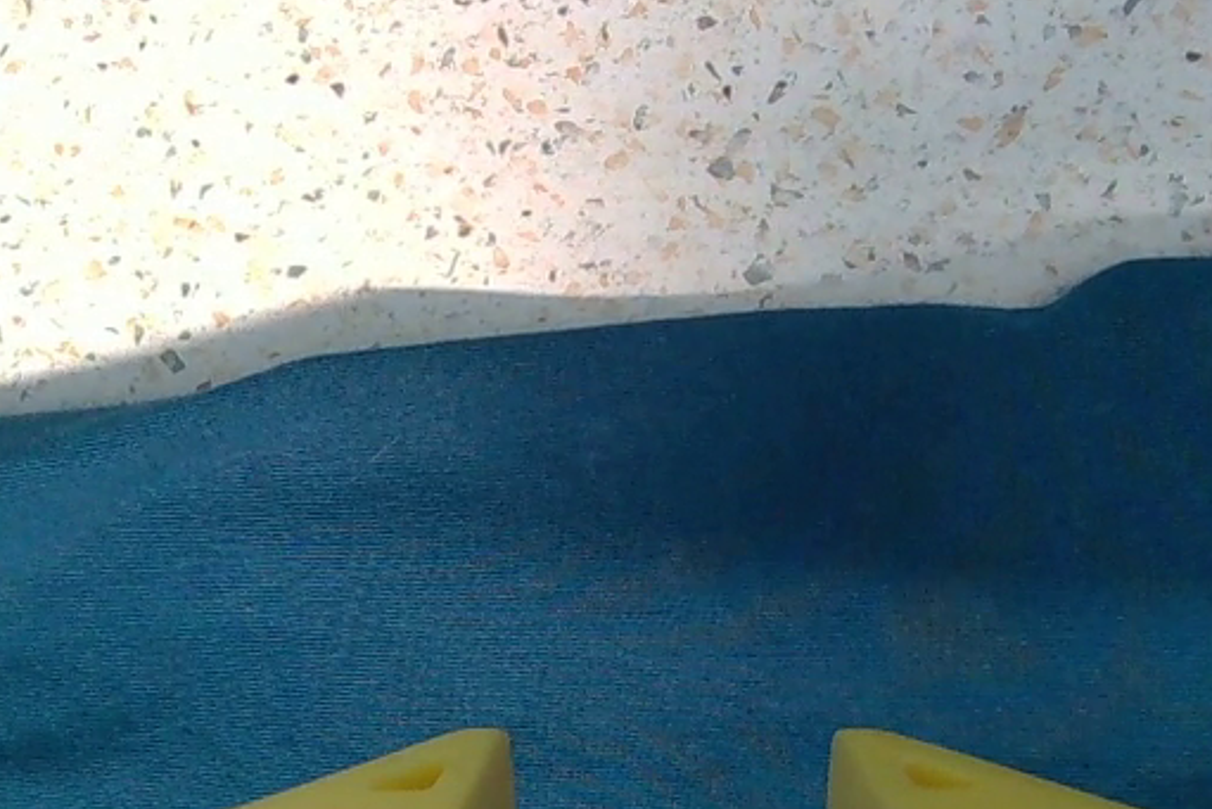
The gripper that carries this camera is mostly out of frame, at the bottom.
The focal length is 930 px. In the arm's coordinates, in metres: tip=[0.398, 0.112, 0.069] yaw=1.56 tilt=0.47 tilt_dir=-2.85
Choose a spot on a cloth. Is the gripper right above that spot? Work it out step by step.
Cloth: pixel (1082, 542)
Going straight down, the gripper lands at: (714, 656)
Offset right in the image ~ 0.053 m
Offset up in the image ~ 0.018 m
Image right, in the arm's axes = (cos(yaw), sin(yaw)) = (cos(1.56), sin(1.56)) = (0.011, 1.000)
Image up, in the arm's axes = (-sin(yaw), cos(yaw)) = (-1.000, 0.011)
Move = offset right * image right + offset up * image up = 0.053 * (0.011, 1.000) + 0.018 * (-1.000, 0.011) = (-0.017, 0.053) m
Goal = tip + move = (0.398, 0.112) + (-0.017, 0.053) = (0.381, 0.165) m
Length of the move = sqrt((-0.017)**2 + 0.053**2) = 0.056 m
Lined up (within 0.02 m)? 0.056 >= 0.02, so no
